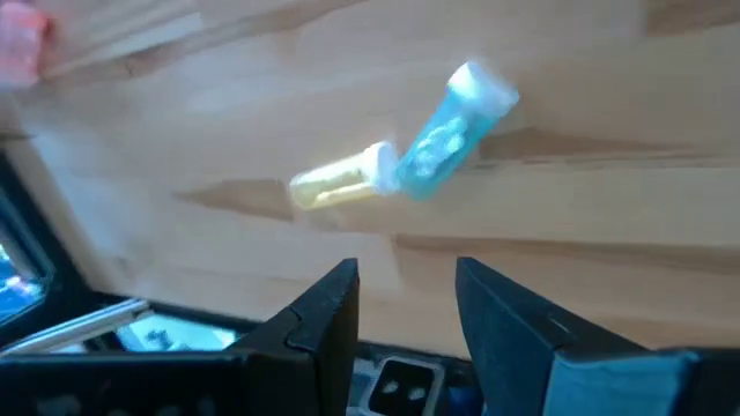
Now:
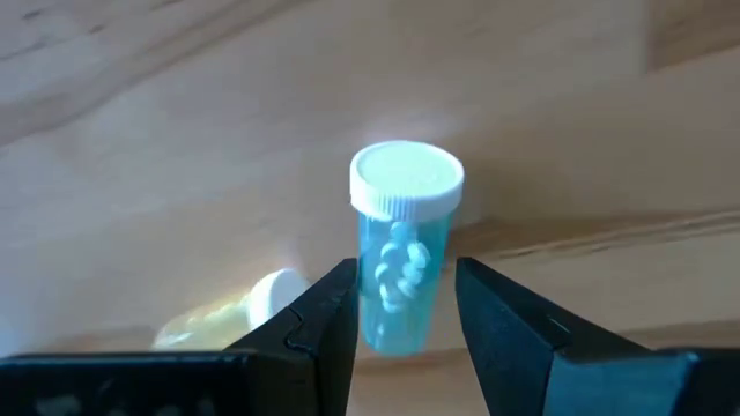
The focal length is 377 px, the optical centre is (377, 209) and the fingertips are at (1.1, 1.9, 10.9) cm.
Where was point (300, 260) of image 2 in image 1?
[395, 137]
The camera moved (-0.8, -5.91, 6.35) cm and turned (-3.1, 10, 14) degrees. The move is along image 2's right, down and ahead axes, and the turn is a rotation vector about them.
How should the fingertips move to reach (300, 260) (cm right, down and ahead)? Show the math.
In image 1: (395, 137)
Lens distortion: small
Corrected for the turn = (395, 137) rotated by (3.1, -10, -14) degrees = (308, 121)
Parallax in y = 121 - 260 = -139 px
Pixels from centre = 121 - 209 = -88 px
Depth = (focal length * move down - pixels from centre * move ahead) / parallax = (377 * (-5.91) - (-88) * 6.35) / (-139) = (-2228.07 - (-558.8)) / (-139) = -1669.27 / (-139) = 12.0 cm
Right of the camera = (x - centre x) * depth / focal length = (300 - 377) * 12.0 / 377 = -2.5 cm
Down from the camera = (y - centre y) * depth / focal length = (260 - 209) * 12.0 / 377 = 1.6 cm
Offset = (right, down, depth) - fingertips = (-2.5, 1.6, 12.0) - (1.1, 1.9, 10.9) = (-3.6, -0.3, 1.1) cm
Between the fingers? maybe
